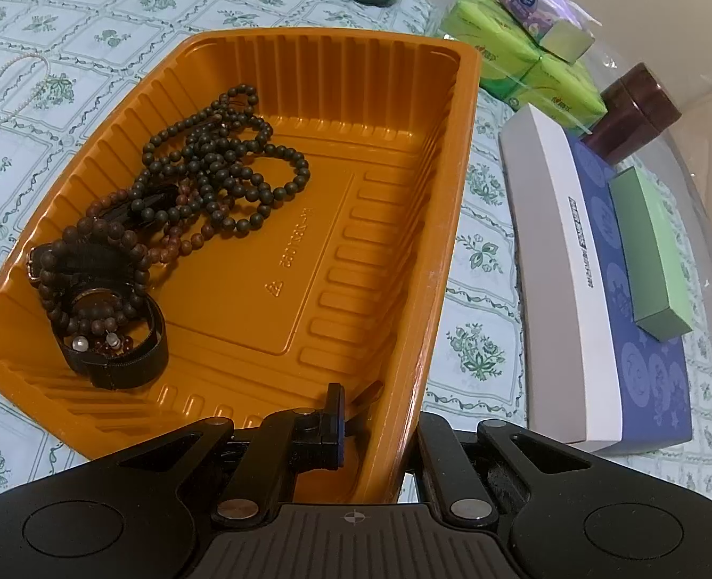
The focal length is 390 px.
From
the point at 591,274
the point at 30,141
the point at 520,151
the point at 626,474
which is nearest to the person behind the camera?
the point at 626,474

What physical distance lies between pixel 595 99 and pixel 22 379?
24.94 inches

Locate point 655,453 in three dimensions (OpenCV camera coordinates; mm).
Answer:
(367, 197, 354)

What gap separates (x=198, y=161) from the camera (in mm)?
219

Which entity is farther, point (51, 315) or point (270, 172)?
point (270, 172)

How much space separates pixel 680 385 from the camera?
332 millimetres

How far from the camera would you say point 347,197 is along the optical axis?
22.5 cm

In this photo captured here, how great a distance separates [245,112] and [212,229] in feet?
0.32

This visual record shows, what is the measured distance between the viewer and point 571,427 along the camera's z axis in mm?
242

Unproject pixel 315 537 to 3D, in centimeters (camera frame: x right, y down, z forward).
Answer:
(-0.6, 3.6, 5.0)

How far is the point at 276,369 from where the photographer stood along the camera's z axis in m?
0.18

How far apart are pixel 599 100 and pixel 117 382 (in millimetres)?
612

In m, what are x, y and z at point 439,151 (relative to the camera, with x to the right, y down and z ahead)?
(0.032, -0.054, 0.146)

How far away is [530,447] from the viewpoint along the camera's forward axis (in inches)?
3.06

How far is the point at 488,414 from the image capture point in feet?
0.87

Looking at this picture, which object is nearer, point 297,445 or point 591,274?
point 297,445

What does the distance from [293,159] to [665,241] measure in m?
0.38

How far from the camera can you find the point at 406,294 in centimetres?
11.8

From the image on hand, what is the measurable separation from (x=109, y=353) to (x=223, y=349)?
0.06 m

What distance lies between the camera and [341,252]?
20.7 cm

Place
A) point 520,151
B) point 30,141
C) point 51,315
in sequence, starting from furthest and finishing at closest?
point 520,151 → point 30,141 → point 51,315

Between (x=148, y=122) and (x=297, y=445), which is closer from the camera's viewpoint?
(x=297, y=445)

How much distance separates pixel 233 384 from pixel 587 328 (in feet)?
0.83
